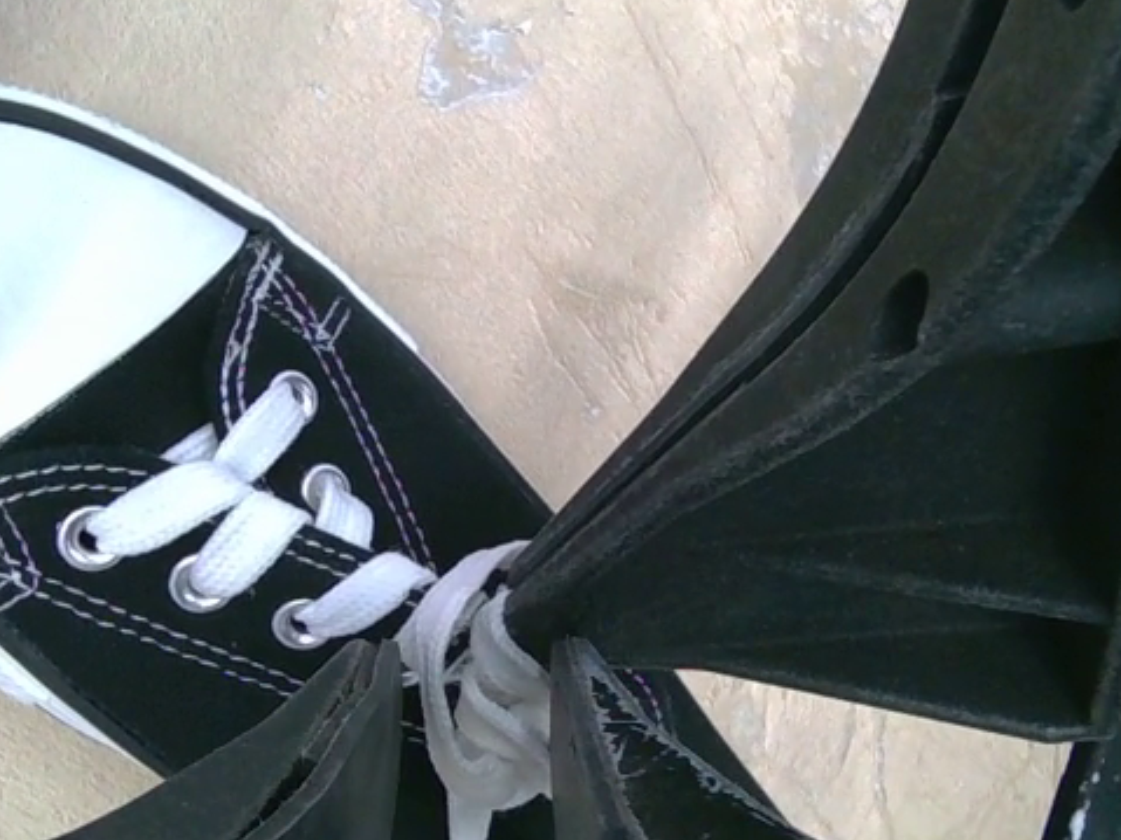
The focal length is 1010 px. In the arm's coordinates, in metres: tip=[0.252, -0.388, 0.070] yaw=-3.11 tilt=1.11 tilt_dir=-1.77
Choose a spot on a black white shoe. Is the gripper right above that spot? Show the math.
Black white shoe: pixel (176, 473)
Going straight down, the gripper lands at: (456, 666)
Offset right in the picture ≈ -0.042 m
Offset up in the picture ≈ 0.027 m
Picture right, in the arm's axes = (cos(yaw), sin(yaw)) = (cos(-3.11), sin(-3.11)) = (-1.000, -0.032)
Picture up, in the arm's axes = (-sin(yaw), cos(yaw)) = (0.032, -1.000)
Move = offset right × picture right + offset up × picture up = -0.042 × (-1.000, -0.032) + 0.027 × (0.032, -1.000) = (0.043, -0.026) m
New position = tip + move = (0.252, -0.388) + (0.043, -0.026) = (0.295, -0.414) m
Length of the move = √(0.043² + (-0.026)²) = 0.050 m
Lined up (within 0.02 m)? 0.050 ≥ 0.02, so no
